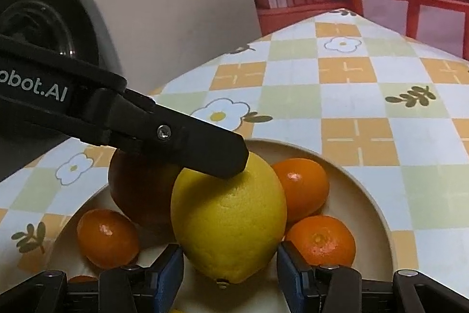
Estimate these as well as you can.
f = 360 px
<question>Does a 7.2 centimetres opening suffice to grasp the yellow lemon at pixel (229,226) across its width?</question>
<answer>yep</answer>
